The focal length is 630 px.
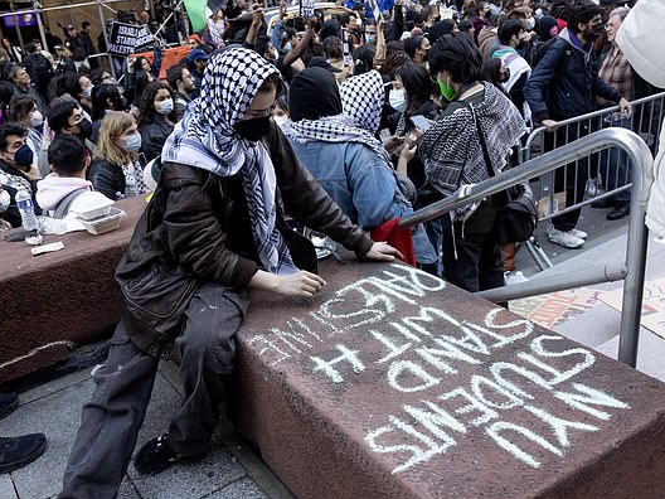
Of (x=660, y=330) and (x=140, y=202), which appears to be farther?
(x=140, y=202)

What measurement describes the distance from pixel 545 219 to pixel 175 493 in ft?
13.9

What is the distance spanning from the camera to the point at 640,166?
2.14m

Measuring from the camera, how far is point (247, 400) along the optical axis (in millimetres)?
2416

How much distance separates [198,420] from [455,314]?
1.06m

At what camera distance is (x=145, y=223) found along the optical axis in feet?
8.52

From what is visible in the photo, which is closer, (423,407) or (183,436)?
(423,407)

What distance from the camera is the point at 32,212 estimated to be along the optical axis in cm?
348

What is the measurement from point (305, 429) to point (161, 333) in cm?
74

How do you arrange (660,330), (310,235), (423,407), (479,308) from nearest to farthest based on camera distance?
(423,407), (479,308), (660,330), (310,235)

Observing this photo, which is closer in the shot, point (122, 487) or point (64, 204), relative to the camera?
point (122, 487)

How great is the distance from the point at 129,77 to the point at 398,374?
9.82 metres

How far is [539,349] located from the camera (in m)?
2.12

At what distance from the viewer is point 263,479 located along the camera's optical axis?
2.49m

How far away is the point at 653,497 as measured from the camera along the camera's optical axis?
6.11 feet

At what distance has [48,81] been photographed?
428 inches

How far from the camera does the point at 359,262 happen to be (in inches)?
115

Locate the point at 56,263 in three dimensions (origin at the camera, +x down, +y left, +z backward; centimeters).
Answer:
(7, 135, -305)

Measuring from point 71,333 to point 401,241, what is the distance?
177 cm

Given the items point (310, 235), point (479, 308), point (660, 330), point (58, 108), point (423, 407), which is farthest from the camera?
point (58, 108)

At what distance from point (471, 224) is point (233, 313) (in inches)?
68.8

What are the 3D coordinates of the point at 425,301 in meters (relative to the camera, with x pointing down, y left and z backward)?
(0.20, -0.36, -2.48)

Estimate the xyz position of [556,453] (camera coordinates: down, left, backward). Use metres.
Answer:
(0.53, -0.58, -1.68)
